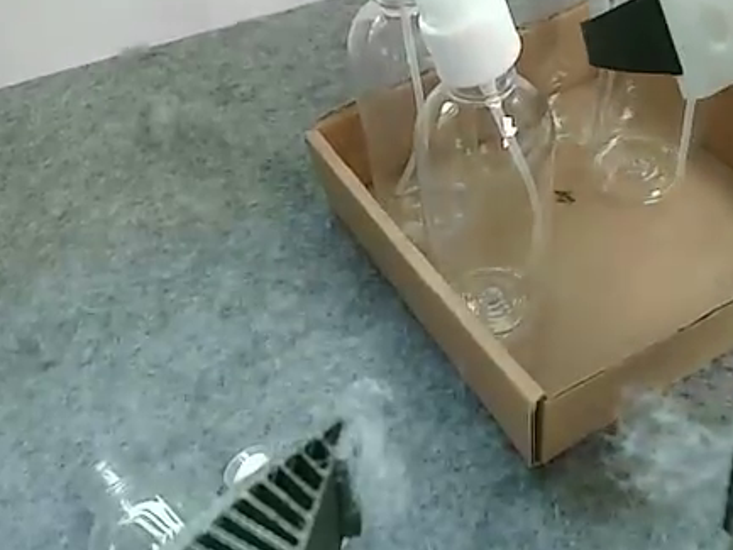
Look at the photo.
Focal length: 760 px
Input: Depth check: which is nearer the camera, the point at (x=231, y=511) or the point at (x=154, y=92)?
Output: point at (x=231, y=511)
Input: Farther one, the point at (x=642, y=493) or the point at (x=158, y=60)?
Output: point at (x=158, y=60)
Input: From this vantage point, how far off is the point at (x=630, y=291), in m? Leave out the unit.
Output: 0.278
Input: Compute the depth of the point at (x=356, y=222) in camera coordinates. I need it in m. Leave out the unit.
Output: 0.298
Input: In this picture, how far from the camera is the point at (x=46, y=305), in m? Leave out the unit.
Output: 0.324
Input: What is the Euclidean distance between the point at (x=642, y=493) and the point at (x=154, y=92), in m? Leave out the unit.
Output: 0.310
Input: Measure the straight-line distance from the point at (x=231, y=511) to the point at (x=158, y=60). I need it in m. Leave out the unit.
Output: 0.368
